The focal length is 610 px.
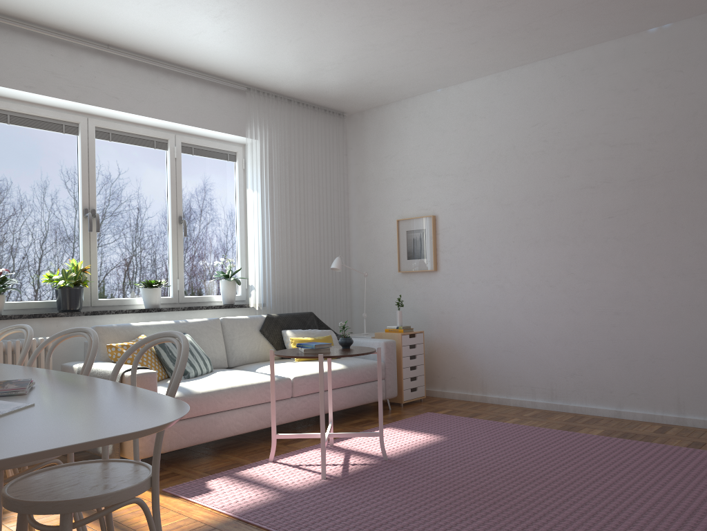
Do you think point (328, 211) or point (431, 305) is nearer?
point (431, 305)

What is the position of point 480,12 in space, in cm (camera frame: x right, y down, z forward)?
(87, -180, 418)

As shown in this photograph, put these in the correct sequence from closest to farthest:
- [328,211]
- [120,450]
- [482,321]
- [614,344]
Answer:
[120,450] < [614,344] < [482,321] < [328,211]

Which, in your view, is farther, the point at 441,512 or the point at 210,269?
the point at 210,269

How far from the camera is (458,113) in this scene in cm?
565

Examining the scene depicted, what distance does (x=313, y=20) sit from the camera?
167 inches

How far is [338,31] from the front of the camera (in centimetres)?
443

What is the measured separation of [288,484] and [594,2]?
142 inches

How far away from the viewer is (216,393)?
388 centimetres

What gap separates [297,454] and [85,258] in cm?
225

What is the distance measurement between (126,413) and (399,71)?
4508mm

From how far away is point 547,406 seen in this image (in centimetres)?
506

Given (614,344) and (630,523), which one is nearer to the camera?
(630,523)

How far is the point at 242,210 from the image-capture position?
5.78m

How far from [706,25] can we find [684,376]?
8.13ft

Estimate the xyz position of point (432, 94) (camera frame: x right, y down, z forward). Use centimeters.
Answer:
(76, -173, 585)

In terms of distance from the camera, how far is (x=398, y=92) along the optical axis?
5.87 metres

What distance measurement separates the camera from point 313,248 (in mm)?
6032

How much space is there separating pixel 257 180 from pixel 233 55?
113 centimetres

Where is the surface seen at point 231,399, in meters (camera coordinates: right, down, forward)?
(-0.79, 0.79, 3.95)

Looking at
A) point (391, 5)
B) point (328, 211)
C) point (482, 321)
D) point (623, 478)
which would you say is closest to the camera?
point (623, 478)

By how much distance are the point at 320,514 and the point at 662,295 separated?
10.1 feet

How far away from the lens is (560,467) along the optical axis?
3437 mm
